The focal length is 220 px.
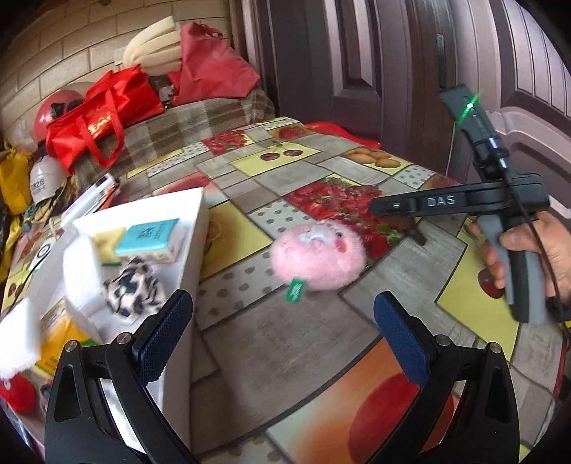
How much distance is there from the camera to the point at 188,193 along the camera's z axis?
0.24 metres

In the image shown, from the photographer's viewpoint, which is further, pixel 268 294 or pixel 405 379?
pixel 268 294

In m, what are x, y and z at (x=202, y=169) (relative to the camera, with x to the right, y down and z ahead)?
(-0.157, -0.127, 0.400)

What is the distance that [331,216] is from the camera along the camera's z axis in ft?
0.81

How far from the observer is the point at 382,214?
19.8 centimetres

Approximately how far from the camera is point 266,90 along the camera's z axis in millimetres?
733

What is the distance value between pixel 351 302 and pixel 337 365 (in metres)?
0.05

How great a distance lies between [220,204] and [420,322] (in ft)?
0.90

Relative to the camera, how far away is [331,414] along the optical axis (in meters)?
0.10

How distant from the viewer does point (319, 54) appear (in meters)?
0.64

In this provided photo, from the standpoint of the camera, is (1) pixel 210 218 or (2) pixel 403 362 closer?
(2) pixel 403 362

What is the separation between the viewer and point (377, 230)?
222 mm

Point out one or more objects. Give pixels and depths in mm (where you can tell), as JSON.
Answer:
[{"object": "red plush", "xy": [14, 393]}, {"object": "dark door", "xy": [357, 71], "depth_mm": 576}, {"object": "white tray", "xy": [195, 228], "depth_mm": 189}, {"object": "pink plush ball", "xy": [318, 255], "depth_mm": 150}, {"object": "blue tissue pack", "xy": [148, 234], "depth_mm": 199}, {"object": "spotted cloth", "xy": [132, 287], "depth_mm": 132}]

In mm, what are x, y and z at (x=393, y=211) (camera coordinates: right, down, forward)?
(101, -20, 182)

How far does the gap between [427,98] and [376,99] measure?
26.6 centimetres

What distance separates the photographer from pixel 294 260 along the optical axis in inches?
5.96

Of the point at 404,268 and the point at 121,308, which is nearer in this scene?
the point at 121,308

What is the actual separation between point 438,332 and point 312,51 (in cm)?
96.5
